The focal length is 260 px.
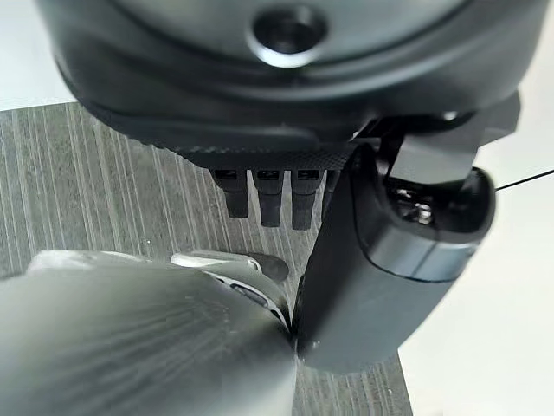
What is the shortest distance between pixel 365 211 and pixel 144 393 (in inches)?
2.76

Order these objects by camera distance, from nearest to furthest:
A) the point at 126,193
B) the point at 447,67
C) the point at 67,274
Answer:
1. the point at 447,67
2. the point at 67,274
3. the point at 126,193

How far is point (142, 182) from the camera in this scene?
59.1 centimetres

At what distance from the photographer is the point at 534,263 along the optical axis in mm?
311

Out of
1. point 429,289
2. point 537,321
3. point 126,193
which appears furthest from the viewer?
point 126,193

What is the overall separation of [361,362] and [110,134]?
2.260 feet

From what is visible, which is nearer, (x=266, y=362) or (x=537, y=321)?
(x=266, y=362)

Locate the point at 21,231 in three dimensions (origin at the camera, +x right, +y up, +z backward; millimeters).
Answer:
(-546, -27, -523)

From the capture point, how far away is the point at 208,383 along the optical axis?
0.267ft

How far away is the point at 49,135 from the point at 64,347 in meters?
0.704

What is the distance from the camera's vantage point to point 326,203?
12.8cm

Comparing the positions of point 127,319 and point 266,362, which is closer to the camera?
point 127,319

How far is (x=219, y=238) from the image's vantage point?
2.007 feet

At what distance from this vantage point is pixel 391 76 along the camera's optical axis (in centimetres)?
4.9

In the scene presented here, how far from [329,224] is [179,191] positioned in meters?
0.596

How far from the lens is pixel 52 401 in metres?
0.050

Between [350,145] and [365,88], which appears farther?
[350,145]

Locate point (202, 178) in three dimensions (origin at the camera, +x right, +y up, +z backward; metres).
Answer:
(-0.208, 0.093, -0.617)

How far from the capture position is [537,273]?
309 mm

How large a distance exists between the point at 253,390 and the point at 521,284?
381mm

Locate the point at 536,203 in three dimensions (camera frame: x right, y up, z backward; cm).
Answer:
(27.6, 1.7, -29.7)

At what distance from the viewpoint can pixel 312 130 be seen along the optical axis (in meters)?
0.061

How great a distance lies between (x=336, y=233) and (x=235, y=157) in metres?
0.042
